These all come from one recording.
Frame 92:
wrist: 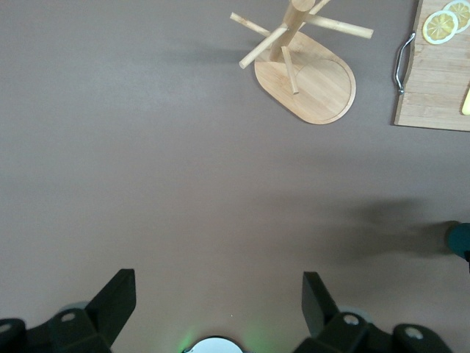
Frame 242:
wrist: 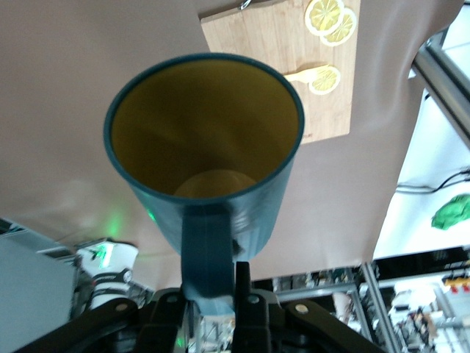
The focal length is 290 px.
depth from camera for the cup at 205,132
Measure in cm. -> 17.3
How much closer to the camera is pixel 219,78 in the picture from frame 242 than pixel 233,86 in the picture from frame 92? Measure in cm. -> 43.8
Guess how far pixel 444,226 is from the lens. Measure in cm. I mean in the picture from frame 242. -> 107.6
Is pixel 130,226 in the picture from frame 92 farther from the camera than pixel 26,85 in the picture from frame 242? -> yes
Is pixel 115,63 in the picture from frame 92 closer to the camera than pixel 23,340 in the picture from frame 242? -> yes
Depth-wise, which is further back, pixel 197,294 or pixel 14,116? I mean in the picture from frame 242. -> pixel 14,116
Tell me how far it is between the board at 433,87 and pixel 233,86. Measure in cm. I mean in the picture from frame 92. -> 39.7
